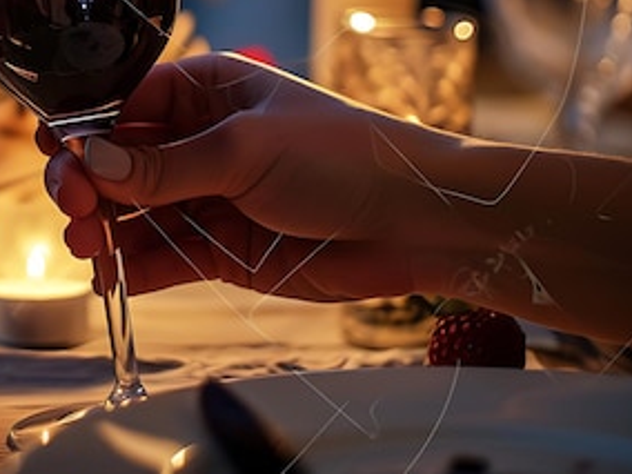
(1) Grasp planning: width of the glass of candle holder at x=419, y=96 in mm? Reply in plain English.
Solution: About 55mm.
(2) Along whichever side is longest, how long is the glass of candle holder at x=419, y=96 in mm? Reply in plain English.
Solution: It measures roughly 121mm.
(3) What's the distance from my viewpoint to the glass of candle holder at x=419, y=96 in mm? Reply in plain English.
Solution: I'd say 935mm.
